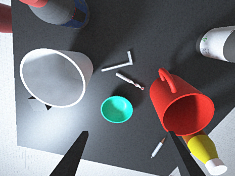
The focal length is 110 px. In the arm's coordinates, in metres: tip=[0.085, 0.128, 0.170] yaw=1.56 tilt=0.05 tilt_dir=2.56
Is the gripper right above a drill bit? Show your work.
Drill bit: at (128, 80)
Where the gripper would land: (126, 80)
Offset right in the picture: about 0.004 m
Offset up in the picture: about 0.001 m
Picture right, in the arm's axes = (cos(yaw), sin(yaw)) = (cos(1.56), sin(1.56)) = (0.011, 1.000)
Picture up, in the arm's axes = (-sin(yaw), cos(yaw)) = (-1.000, 0.011)
Move = offset right * picture right + offset up * picture up = 0.004 * (0.011, 1.000) + 0.001 * (-1.000, 0.011) = (-0.001, 0.004) m
Goal = tip + move = (0.085, 0.128) + (-0.001, 0.004) = (0.084, 0.132) m
Distance to move = sqrt((-0.001)^2 + 0.004^2) = 0.004 m
Lined up (within 0.02 m)? 0.004 < 0.02, so yes
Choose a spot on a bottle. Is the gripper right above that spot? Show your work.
Bottle: at (61, 11)
Where the gripper would land: (126, 80)
Offset right in the picture: about -0.081 m
Offset up in the picture: about 0.117 m
Picture right, in the arm's axes = (cos(yaw), sin(yaw)) = (cos(1.56), sin(1.56)) = (0.011, 1.000)
Picture up, in the arm's axes = (-sin(yaw), cos(yaw)) = (-1.000, 0.011)
Move = offset right * picture right + offset up * picture up = -0.081 * (0.011, 1.000) + 0.117 * (-1.000, 0.011) = (-0.118, -0.080) m
Goal = tip + move = (0.085, 0.128) + (-0.118, -0.080) = (-0.033, 0.048) m
Distance to move = sqrt((-0.118)^2 + (-0.080)^2) = 0.143 m
Lined up (within 0.02 m)? 0.143 >= 0.02, so no
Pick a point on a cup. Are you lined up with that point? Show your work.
Cup: at (56, 76)
Where the gripper would land: (126, 80)
Offset right in the picture: about -0.142 m
Offset up in the picture: about 0.020 m
Picture right, in the arm's axes = (cos(yaw), sin(yaw)) = (cos(1.56), sin(1.56)) = (0.011, 1.000)
Picture up, in the arm's axes = (-sin(yaw), cos(yaw)) = (-1.000, 0.011)
Move = offset right * picture right + offset up * picture up = -0.142 * (0.011, 1.000) + 0.020 * (-1.000, 0.011) = (-0.022, -0.142) m
Goal = tip + move = (0.085, 0.128) + (-0.022, -0.142) = (0.063, -0.014) m
Distance to move = sqrt((-0.022)^2 + (-0.142)^2) = 0.144 m
Lined up (within 0.02 m)? 0.144 >= 0.02, so no
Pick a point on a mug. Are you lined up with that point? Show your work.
Mug: at (183, 109)
Where the gripper would land: (126, 80)
Offset right in the picture: about 0.135 m
Offset up in the picture: about -0.060 m
Picture right, in the arm's axes = (cos(yaw), sin(yaw)) = (cos(1.56), sin(1.56)) = (0.011, 1.000)
Picture up, in the arm's axes = (-sin(yaw), cos(yaw)) = (-1.000, 0.011)
Move = offset right * picture right + offset up * picture up = 0.135 * (0.011, 1.000) + (-0.060) * (-1.000, 0.011) = (0.061, 0.134) m
Goal = tip + move = (0.085, 0.128) + (0.061, 0.134) = (0.146, 0.262) m
Distance to move = sqrt(0.061^2 + 0.134^2) = 0.147 m
Lined up (within 0.02 m)? 0.147 >= 0.02, so no
